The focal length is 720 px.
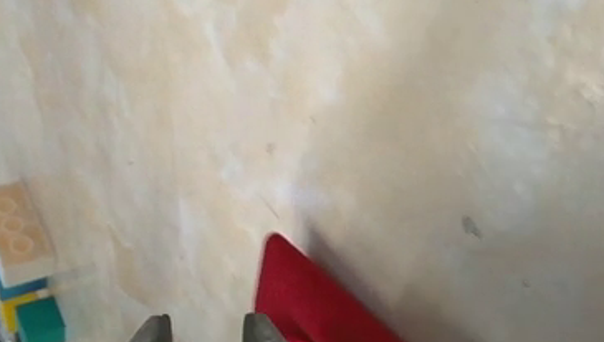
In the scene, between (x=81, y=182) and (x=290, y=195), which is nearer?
(x=290, y=195)

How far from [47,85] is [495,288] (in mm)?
270

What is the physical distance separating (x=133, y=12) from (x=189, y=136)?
4.7cm

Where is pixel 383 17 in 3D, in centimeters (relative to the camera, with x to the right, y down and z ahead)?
(1.4, -2.7, 13.2)

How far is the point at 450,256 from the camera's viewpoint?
0.131m

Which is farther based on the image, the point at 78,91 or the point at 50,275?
the point at 50,275

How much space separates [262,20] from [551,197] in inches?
3.21

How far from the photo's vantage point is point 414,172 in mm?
134

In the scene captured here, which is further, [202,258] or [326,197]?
[202,258]

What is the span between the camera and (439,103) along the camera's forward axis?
12.5 centimetres

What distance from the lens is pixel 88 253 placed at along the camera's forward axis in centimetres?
34.3

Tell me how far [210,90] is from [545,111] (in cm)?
10.6

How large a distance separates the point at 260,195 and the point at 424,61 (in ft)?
0.232

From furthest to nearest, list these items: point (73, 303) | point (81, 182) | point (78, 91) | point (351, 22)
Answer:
point (73, 303) → point (81, 182) → point (78, 91) → point (351, 22)

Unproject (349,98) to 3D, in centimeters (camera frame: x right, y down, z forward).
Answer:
(0.9, -1.4, 14.5)

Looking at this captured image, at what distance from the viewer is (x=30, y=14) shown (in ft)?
1.073

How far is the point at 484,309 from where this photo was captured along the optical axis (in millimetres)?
127

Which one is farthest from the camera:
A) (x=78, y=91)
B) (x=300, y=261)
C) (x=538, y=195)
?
(x=78, y=91)

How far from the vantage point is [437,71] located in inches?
4.86

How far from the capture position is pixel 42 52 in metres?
0.329

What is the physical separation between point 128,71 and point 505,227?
16.1 cm

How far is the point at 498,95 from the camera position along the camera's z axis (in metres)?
0.114

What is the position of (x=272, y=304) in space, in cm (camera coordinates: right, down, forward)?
(-0.7, 3.3, 17.2)
